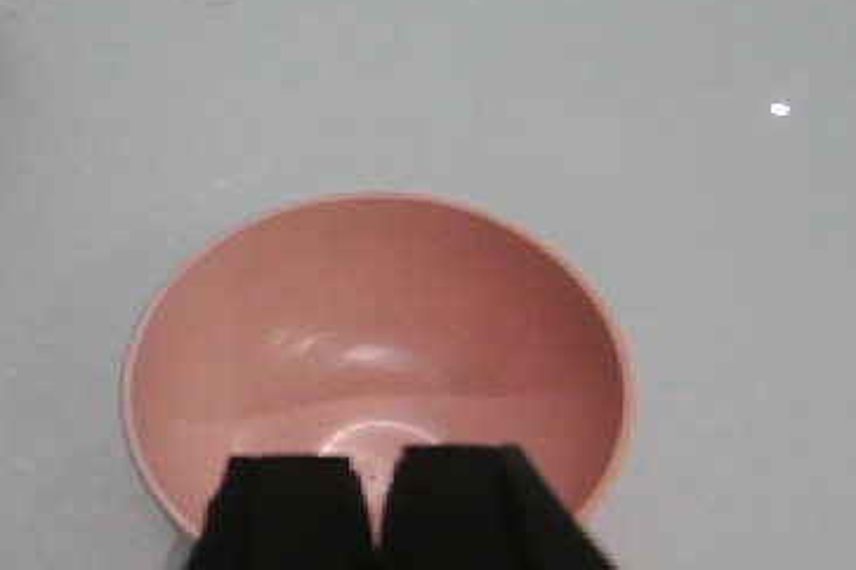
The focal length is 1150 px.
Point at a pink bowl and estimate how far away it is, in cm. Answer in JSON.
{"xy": [352, 326], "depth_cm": 39.3}
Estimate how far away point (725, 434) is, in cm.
37.2
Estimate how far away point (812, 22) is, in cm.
52.7
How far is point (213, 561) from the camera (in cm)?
9.3
